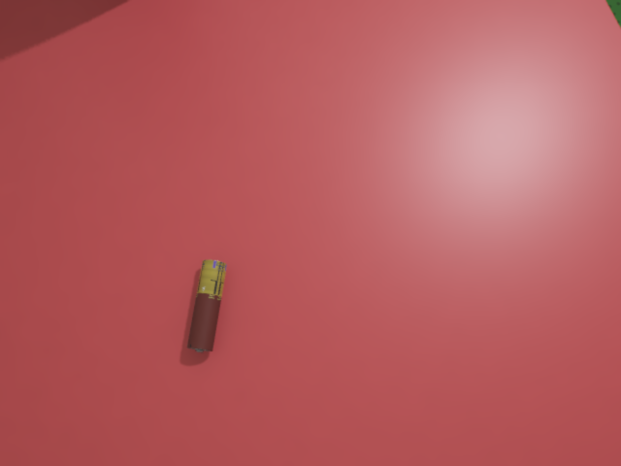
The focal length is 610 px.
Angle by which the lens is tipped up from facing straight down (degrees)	15
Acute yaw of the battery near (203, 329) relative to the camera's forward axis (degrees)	7
